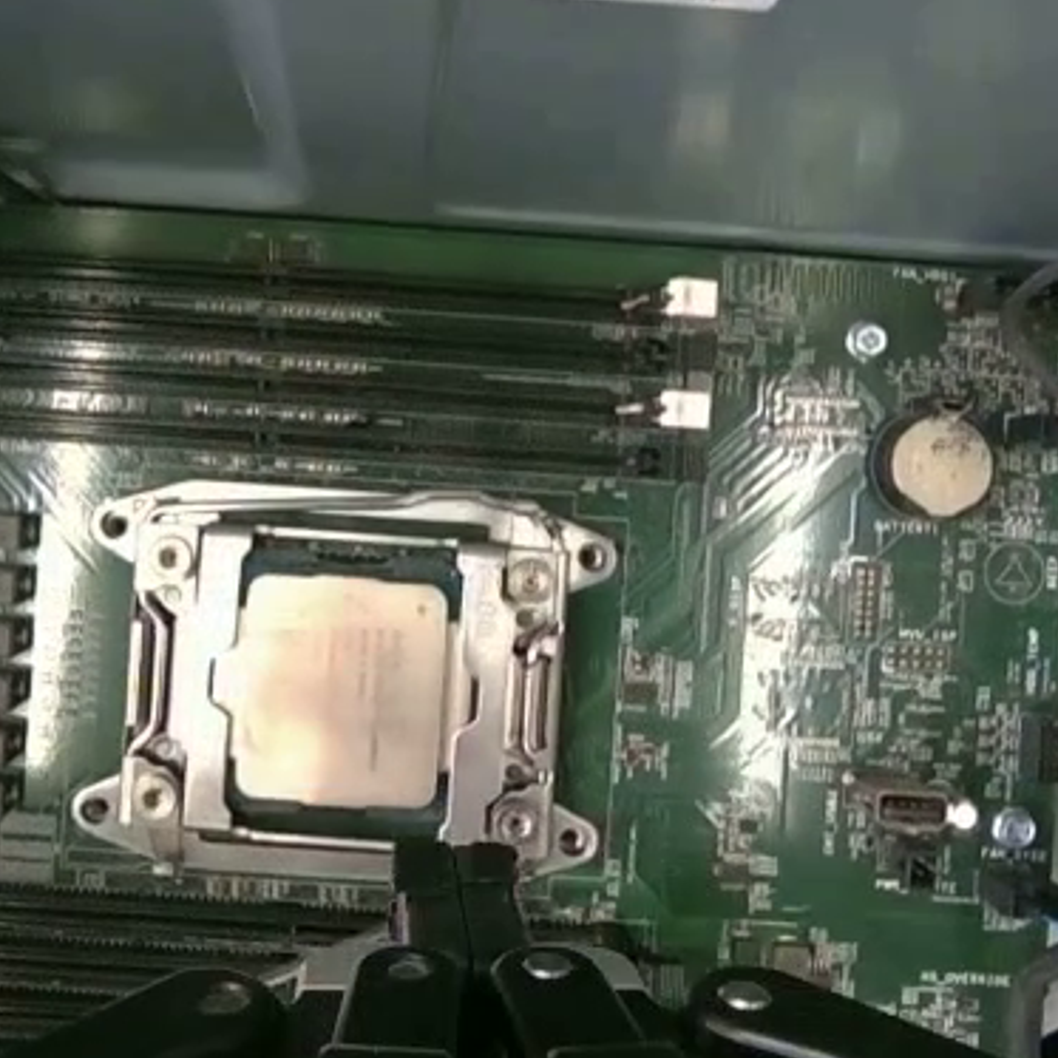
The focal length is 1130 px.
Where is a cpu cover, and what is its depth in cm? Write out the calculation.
Position in the image: (537, 676)
Edges: (133, 672), (560, 694)
Size in pixels = √((560 - 133)² + (694 - 672)²) = 428 px
True size ≈ 8.2 cm
Depth = focal length × true size / size in pixels = 1130 × 8.2 / 428 = 21.6 cm
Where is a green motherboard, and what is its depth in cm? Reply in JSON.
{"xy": [815, 622], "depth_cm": 22.2}
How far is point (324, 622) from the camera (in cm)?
21.3
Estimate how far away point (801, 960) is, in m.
0.22
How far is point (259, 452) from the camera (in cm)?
22.0
